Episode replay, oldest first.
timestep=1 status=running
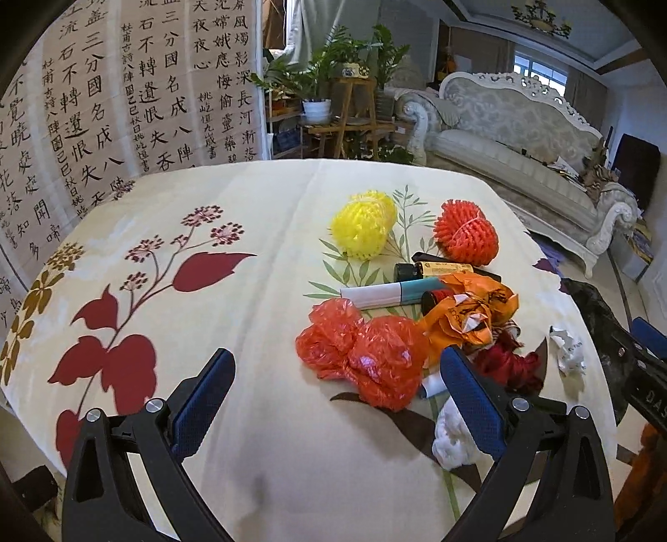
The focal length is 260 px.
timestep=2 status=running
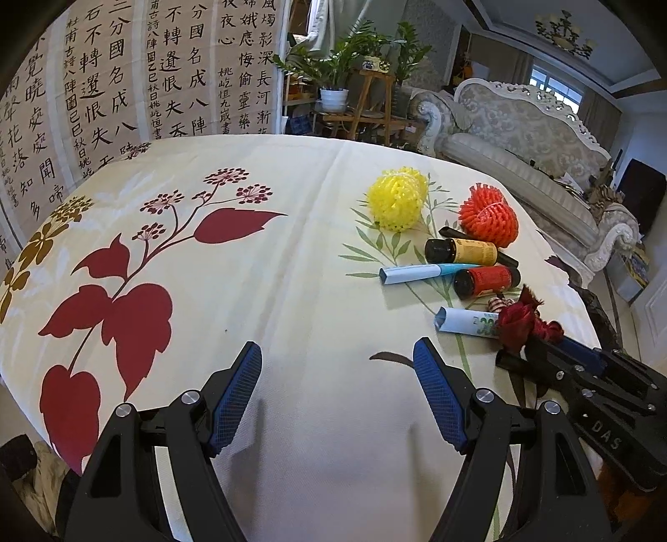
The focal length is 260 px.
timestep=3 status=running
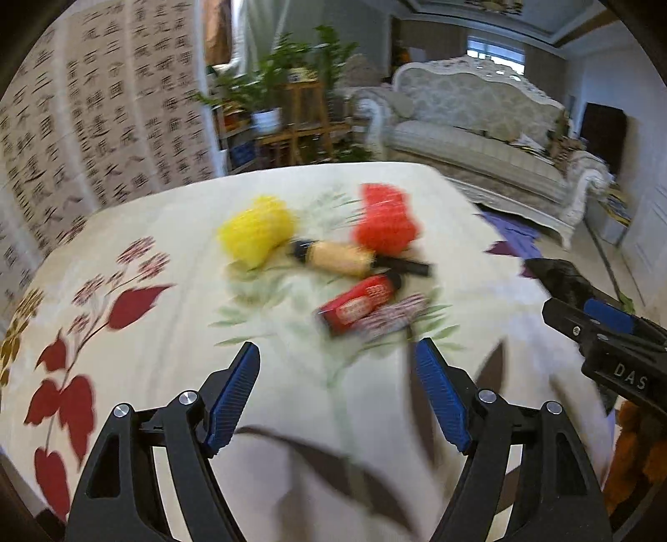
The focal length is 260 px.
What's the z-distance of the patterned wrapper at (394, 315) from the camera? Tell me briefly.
Close to 17.0 cm.
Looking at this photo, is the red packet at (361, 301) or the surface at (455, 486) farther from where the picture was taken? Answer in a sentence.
My answer is the red packet at (361, 301).
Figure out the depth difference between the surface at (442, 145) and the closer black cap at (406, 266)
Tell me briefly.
by 113.4 cm
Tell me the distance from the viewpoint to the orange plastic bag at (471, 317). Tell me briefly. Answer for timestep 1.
About 13.3 cm.
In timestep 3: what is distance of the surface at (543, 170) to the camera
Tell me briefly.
109.1 cm.
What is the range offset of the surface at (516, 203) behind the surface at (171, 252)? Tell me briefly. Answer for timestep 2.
16.9 cm, approximately.
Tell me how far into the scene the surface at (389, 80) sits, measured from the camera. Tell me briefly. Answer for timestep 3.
Estimated at 312.5 cm.
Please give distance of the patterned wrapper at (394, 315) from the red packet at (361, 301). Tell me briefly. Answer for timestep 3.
Straight line: 2.5 cm.
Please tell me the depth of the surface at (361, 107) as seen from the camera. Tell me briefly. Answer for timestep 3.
Approximately 147.4 cm.
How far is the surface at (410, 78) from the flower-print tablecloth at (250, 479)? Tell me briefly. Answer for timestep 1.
Close to 416.2 cm.
